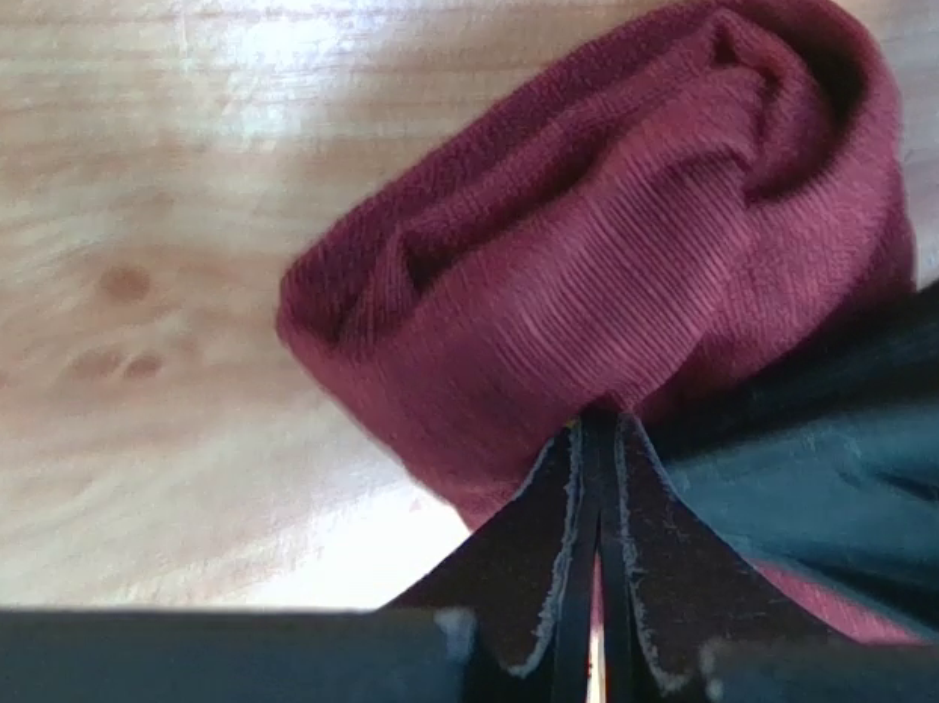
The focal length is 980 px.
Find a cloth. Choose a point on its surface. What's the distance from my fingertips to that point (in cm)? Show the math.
Where the fingertips would meet: pixel (599, 439), depth ≈ 14.9 cm
Cloth: pixel (646, 227), depth ≈ 12.3 cm
Forward = object depth - fingertip depth = 12.3 - 14.9 = -2.6 cm
Right of the fingertips ≈ 0.6 cm
Down from the fingertips ≈ -3.0 cm
Straight-line distance = √(forward² + right² + down²) = √((-2.6)² + 0.6² + (-3.0)²) = 4.0 cm
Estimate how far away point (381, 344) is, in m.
0.124
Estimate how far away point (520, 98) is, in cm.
13.2
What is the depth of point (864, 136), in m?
0.133
